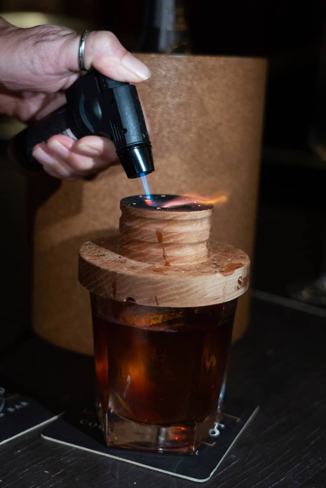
<question>please estimate depth for the black coaster at (163, 462)
A: 6.3 cm B: 24.0 cm C: 46.8 cm D: 12.3 cm</question>
<answer>C</answer>
<question>please estimate depth for the square glass tumbler
A: 46.1 cm B: 24.0 cm C: 88.5 cm</question>
<answer>A</answer>
<question>please estimate depth for the butane torch
A: 51.5 cm B: 24.5 cm</question>
<answer>A</answer>
<question>please estimate depth for the wooden lid at (164, 258)
A: 21.3 cm B: 46.2 cm C: 31.4 cm D: 14.5 cm</question>
<answer>B</answer>
<question>please estimate depth for the silver ring
A: 110.3 cm B: 50.6 cm</question>
<answer>B</answer>
<question>Estimate the true distance between the square glass tumbler at (159, 373) and the silver ring at (82, 49).
A: 19.2 cm B: 11.3 cm</question>
<answer>A</answer>
